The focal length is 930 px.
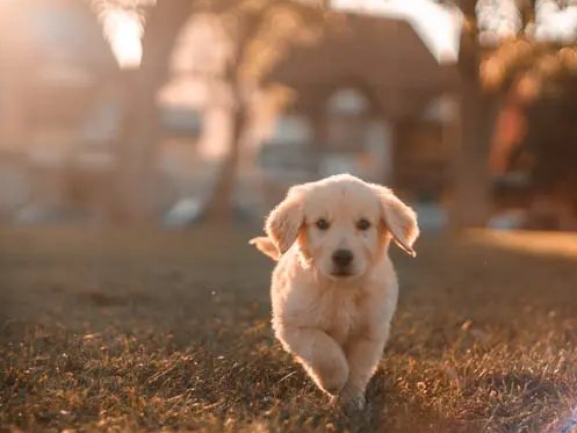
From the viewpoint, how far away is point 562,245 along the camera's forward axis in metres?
18.6

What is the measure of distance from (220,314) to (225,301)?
2.63 feet

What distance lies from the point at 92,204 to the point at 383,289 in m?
33.3

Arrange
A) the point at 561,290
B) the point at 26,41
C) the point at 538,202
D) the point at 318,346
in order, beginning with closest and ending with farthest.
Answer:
the point at 318,346, the point at 561,290, the point at 538,202, the point at 26,41

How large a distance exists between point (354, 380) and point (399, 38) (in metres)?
37.9

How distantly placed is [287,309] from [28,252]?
9.29 m

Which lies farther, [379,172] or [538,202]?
[379,172]

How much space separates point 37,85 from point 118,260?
2723 centimetres

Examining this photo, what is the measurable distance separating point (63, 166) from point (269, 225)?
3343cm

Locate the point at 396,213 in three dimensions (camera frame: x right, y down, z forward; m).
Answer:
(0.60, -0.02, 5.13)

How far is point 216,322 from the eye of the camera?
21.1 ft

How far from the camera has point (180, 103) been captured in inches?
1611

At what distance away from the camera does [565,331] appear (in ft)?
23.2

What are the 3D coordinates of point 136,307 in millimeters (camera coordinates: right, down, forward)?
(-1198, 713, 7302)

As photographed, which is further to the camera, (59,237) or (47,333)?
(59,237)

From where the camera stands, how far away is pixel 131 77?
19.4 m

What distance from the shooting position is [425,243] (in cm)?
1671

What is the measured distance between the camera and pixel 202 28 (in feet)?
84.4

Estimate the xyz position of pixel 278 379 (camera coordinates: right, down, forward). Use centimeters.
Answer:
(-6, 88, 504)

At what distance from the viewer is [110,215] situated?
21597 mm

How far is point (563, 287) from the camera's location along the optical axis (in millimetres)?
10421

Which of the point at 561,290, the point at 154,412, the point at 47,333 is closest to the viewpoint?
the point at 154,412

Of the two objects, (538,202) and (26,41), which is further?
(26,41)
